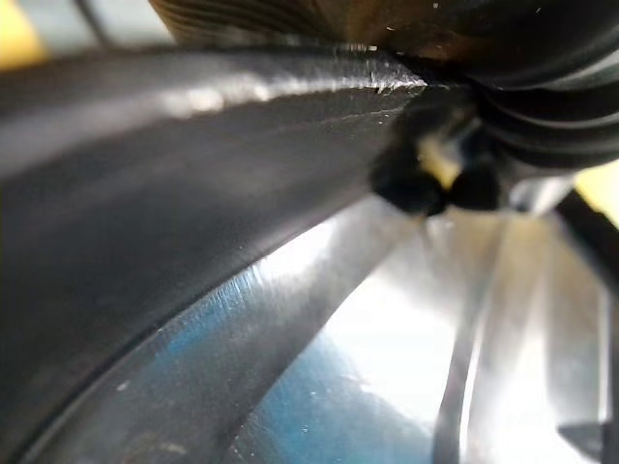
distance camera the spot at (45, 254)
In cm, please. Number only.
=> 7.8
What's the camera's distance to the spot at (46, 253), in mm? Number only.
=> 78
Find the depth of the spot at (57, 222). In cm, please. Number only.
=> 7.6
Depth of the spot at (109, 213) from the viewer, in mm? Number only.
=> 84
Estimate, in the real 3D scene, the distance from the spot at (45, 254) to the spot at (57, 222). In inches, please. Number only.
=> 0.4
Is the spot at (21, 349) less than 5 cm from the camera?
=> No
